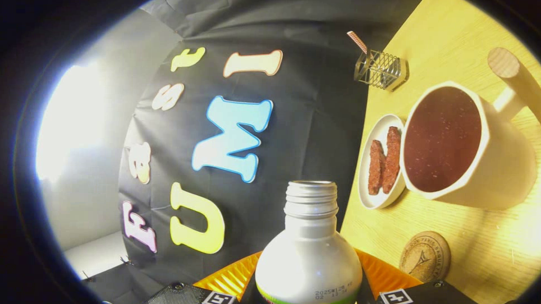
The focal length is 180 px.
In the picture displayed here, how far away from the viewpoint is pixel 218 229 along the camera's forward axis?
0.640 m

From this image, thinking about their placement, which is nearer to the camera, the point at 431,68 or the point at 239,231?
the point at 431,68

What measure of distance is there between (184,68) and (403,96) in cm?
104.1

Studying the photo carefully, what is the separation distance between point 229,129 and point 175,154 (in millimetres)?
288

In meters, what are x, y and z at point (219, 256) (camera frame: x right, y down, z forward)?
(-0.237, 0.474, 0.626)

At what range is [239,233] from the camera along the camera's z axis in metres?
0.621

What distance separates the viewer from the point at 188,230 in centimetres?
67.3

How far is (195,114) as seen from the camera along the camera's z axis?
2.475 ft

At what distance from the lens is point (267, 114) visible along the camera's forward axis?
0.667m

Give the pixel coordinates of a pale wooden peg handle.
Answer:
(525,86)

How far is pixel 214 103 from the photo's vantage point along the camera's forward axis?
0.738 meters

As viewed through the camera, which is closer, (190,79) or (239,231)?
(239,231)

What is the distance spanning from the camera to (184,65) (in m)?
0.860

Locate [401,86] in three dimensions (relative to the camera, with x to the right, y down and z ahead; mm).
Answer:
(272, -182, 308)

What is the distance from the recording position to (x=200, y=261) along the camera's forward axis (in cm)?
64.3

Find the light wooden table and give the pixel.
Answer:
(449, 41)

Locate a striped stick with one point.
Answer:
(357, 41)

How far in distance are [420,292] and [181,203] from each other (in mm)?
822

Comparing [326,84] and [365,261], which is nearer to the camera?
[365,261]

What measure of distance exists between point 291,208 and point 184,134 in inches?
30.56
